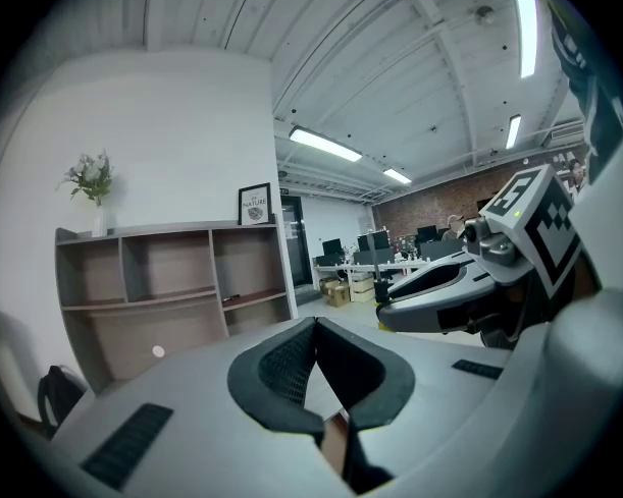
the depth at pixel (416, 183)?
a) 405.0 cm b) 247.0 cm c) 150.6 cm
a) 405.0 cm
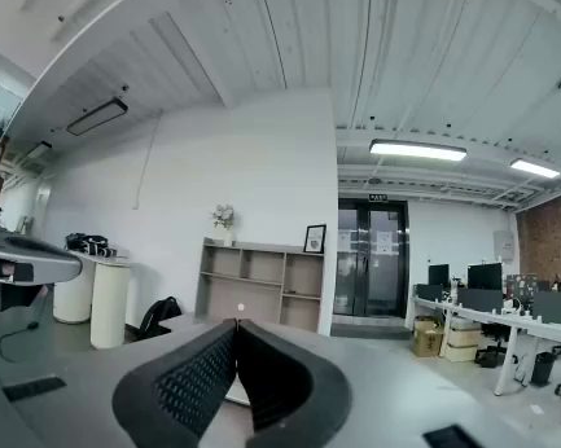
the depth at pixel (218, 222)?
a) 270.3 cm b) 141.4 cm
b) 141.4 cm
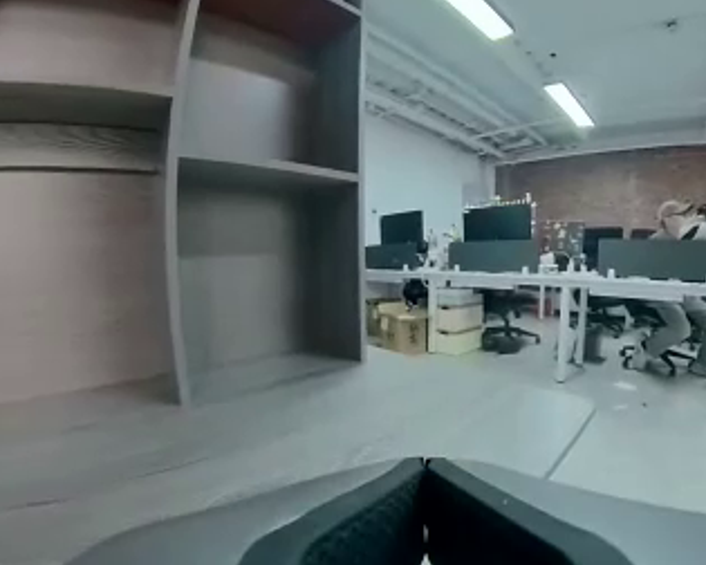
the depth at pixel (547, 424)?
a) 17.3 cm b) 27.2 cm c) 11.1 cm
b) 27.2 cm
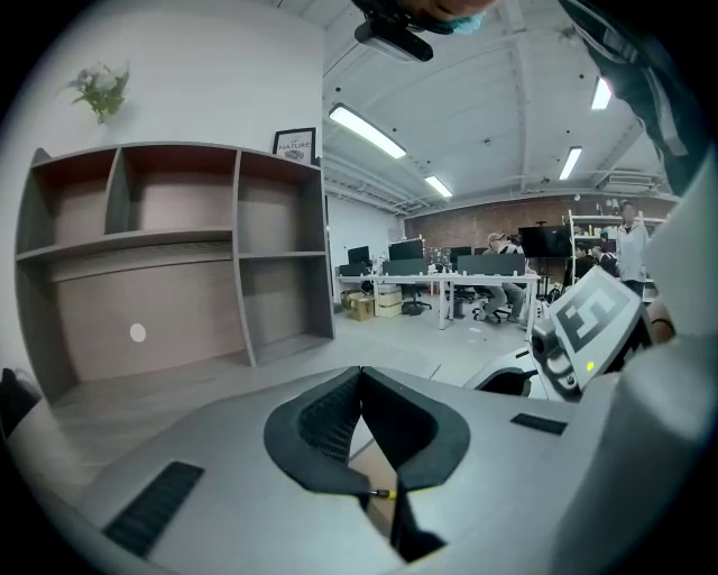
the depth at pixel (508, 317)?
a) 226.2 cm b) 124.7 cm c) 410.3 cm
a) 226.2 cm
